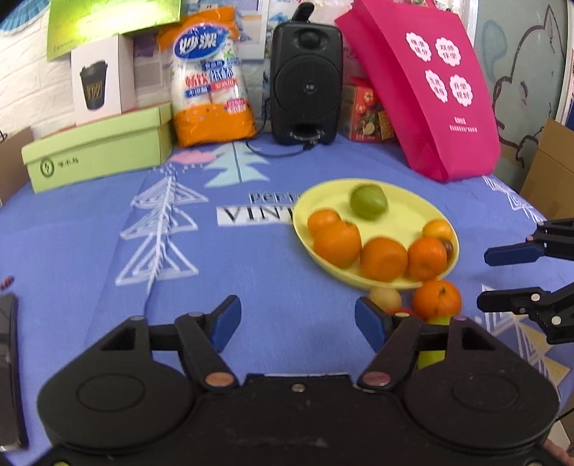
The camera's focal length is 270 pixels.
Estimate, in the real 3D scene, the distance from the small tan fruit at <386, 299> to the black speaker at <305, 79>. Answer in a sentence.
Answer: distance from the small tan fruit at <386, 299> to the black speaker at <305, 79> is roughly 0.377 metres
Distance from camera to the black speaker at <305, 79> minus distance to the yellow plate at <402, 214>: what is it? Answer in a sentence.
Answer: The black speaker at <305, 79> sits deeper in the scene than the yellow plate at <402, 214>, by 0.074 metres.
Order the small tan fruit at <386, 299> and point <393, 190> by distance to the camera: which is closest? Answer in a sentence.
Answer: Of the small tan fruit at <386, 299> and point <393, 190>, the one in front from the camera's view is the small tan fruit at <386, 299>.
Depth of the orange-and-white packet at <211, 75> from the viewer? Answer in a sentence.
Answer: The orange-and-white packet at <211, 75> has a depth from the camera of 0.389 metres.
Estimate the camera's range to the green shoe box at <97, 150>. Answer in a sentence.
Answer: The photo places the green shoe box at <97, 150> at a depth of 0.320 metres.
Compare the depth of the pink bag at <423, 85> and point <264, 330>. Which is farther? Answer in a sentence.
Answer: Of the pink bag at <423, 85> and point <264, 330>, the one farther from the camera is the pink bag at <423, 85>.
Of the two, point <86, 116> and the red box at <364, 114>, which one is farther back? Answer in a sentence.
Answer: Of point <86, 116> and the red box at <364, 114>, the one farther from the camera is the red box at <364, 114>.
